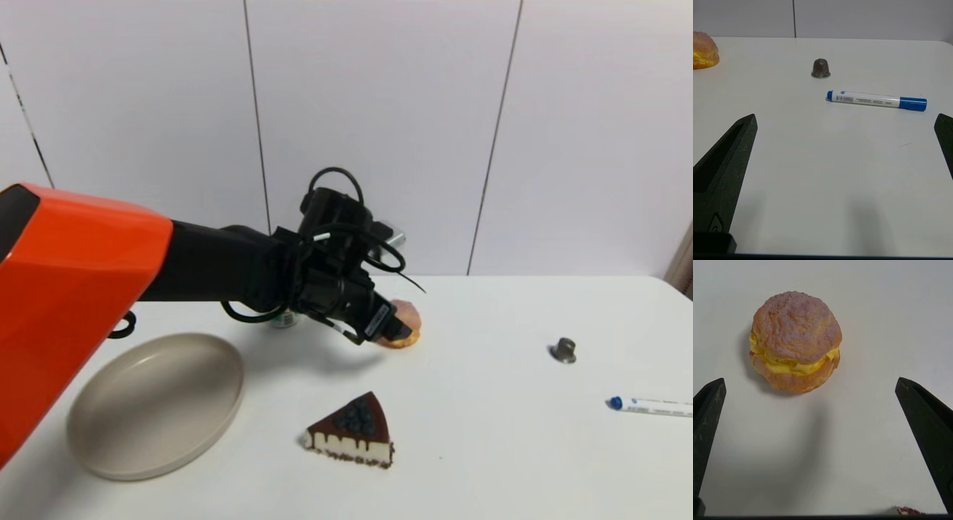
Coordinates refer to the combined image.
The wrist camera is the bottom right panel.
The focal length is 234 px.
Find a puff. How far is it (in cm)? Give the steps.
Location: (795, 341)
Opposite edges: (791, 393), (800, 292)
Size in pixels = √((800 - 791)² + (393 - 292)²) = 101 px
True size ≈ 7.6 cm
Depth = focal length × true size / size in pixels = 234 × 7.6 / 101 = 17.6 cm
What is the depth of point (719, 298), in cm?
24.2
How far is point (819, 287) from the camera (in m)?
0.229
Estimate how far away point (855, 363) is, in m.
0.213
